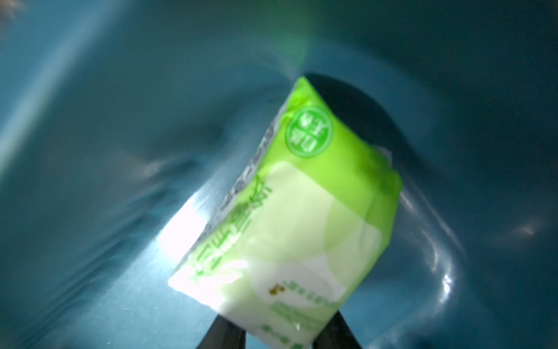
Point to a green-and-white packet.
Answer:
(302, 226)

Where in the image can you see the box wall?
[121,121]

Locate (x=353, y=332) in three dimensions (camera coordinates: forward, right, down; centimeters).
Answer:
(11.3, 4.5, 8.3)

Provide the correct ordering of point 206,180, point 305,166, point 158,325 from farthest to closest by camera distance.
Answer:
point 158,325
point 206,180
point 305,166

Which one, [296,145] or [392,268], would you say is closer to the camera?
[296,145]

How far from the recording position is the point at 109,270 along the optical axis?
0.099 m

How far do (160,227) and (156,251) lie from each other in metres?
0.013

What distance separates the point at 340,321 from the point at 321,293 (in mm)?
17

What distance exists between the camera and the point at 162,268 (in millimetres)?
99

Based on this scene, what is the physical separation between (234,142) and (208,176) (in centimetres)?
1.9

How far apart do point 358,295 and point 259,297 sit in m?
0.072

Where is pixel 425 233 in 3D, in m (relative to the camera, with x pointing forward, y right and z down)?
(0.098, 0.075, 0.026)

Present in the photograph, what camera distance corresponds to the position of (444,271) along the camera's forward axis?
10.4cm

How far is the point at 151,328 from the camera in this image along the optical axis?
0.109m

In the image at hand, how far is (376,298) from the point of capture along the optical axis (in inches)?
4.24

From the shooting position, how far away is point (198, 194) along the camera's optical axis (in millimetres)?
89

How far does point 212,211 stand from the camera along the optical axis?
0.299 feet

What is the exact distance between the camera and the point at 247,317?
6.2 cm

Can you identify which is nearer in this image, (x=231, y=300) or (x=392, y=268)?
(x=231, y=300)
